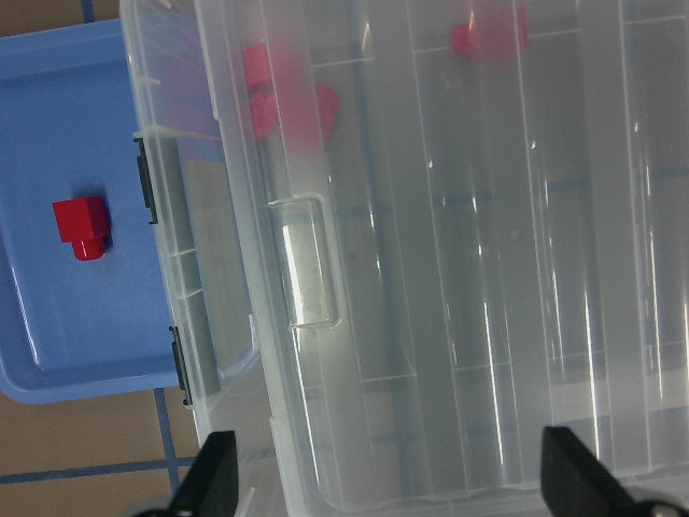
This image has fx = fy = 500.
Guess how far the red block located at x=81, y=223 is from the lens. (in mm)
444 millimeters
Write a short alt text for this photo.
A clear plastic bin with red objects inside sits beside a blue tray holding a red block, seen from above by a gripper camera.
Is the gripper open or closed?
The gripper is open, with its two fingers spread apart.
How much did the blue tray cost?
Can't tell from the photo.
